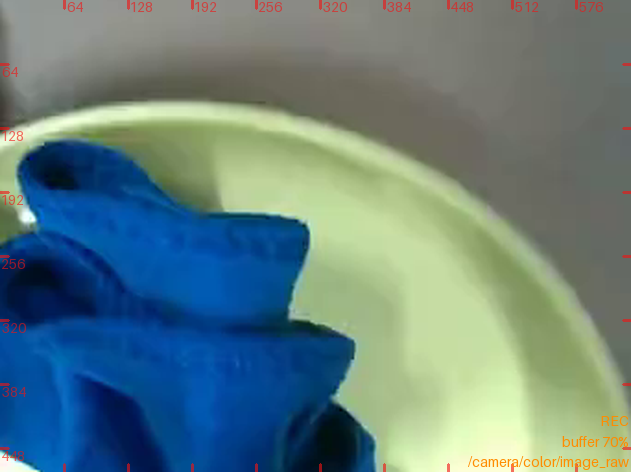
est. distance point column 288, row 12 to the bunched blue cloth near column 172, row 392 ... 7.6 cm
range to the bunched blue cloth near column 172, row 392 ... 11.9 cm
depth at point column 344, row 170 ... 14.5 cm
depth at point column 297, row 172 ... 14.8 cm
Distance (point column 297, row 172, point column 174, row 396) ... 5.3 cm
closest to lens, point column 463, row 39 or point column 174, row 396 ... Point column 174, row 396
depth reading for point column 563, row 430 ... 16.2 cm
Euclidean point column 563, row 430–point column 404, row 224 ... 6.1 cm
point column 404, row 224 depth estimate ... 15.1 cm
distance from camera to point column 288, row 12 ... 14.2 cm
